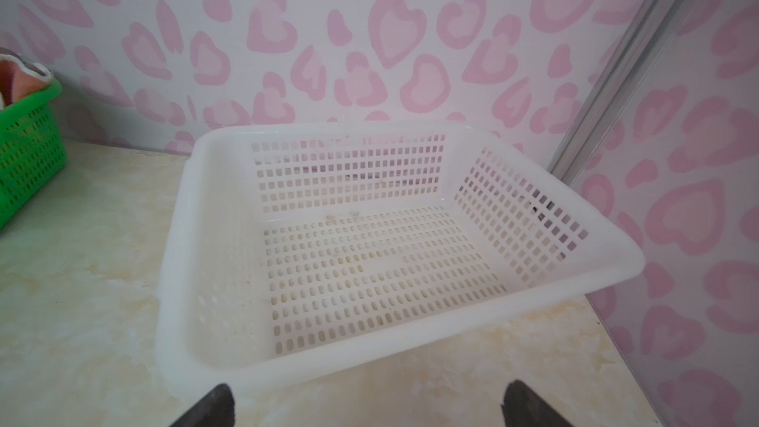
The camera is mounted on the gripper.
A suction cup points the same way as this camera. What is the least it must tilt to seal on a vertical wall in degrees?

38 deg

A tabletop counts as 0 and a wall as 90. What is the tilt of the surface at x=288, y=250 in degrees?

1 deg

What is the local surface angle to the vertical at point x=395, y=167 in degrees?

16 deg

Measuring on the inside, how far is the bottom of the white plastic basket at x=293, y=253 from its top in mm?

101 mm

